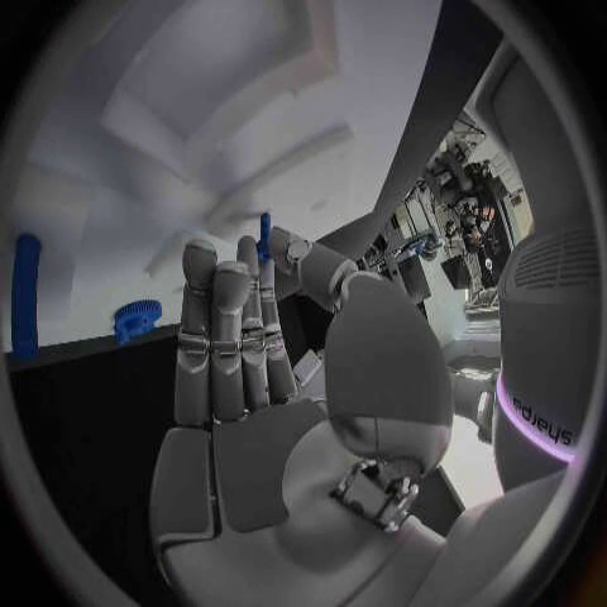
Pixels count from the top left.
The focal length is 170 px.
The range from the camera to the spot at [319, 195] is 13.5 centimetres.
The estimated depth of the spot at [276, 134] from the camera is 6.9 centimetres.
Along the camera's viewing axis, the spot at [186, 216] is 8.7 centimetres out.
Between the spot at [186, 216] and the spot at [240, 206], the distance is 3.7 centimetres.
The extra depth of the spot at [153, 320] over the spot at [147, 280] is 4.5 centimetres.
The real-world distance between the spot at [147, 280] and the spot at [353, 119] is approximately 18.7 centimetres.
